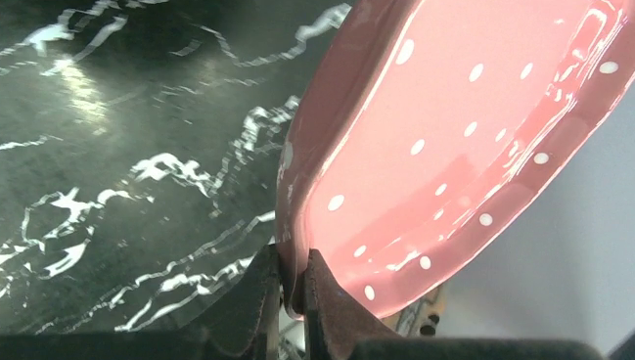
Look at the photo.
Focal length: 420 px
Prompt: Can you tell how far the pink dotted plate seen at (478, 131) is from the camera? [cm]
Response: 18.4 cm

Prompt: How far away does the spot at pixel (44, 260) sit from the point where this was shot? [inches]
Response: 8.9 in

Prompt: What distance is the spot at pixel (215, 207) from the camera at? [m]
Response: 0.301 m

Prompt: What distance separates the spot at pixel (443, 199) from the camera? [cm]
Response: 21.4 cm

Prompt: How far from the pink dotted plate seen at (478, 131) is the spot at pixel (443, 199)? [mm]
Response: 43 mm

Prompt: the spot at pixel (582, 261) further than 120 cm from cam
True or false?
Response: false

